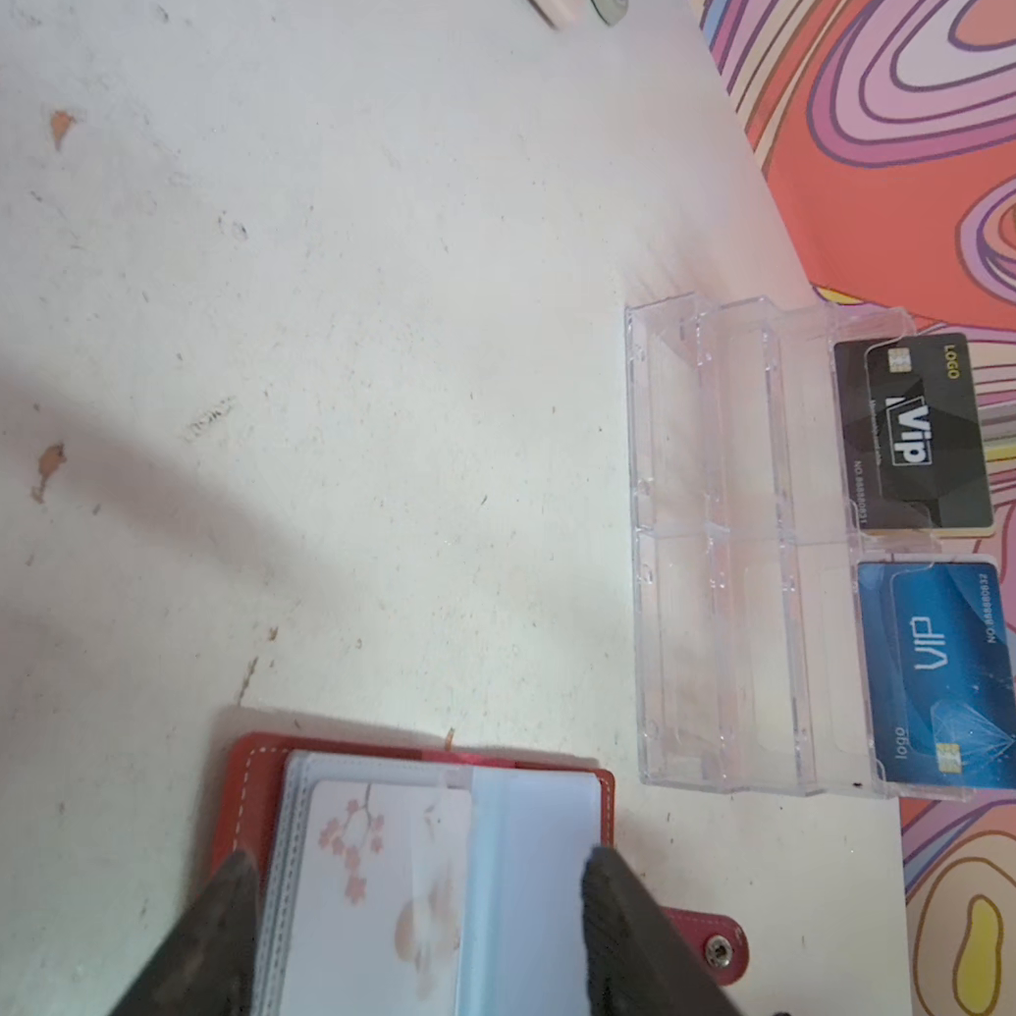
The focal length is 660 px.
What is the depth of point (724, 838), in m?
0.323
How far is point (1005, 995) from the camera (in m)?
0.585
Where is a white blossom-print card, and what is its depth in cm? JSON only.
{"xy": [373, 952], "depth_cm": 14.6}
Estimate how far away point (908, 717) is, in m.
0.278
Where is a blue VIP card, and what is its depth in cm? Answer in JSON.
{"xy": [942, 703], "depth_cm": 27.5}
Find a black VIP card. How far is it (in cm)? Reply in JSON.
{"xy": [903, 384], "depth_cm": 30.2}
